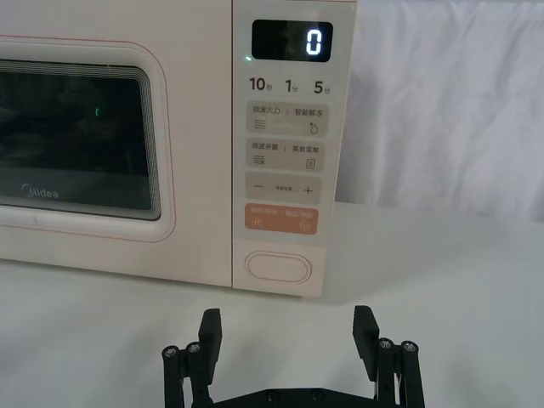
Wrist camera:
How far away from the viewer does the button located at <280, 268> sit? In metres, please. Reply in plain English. That's 0.289m.
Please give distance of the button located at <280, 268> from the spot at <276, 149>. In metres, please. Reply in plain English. About 0.104m.
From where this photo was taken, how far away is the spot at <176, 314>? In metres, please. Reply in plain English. 0.289m or so.
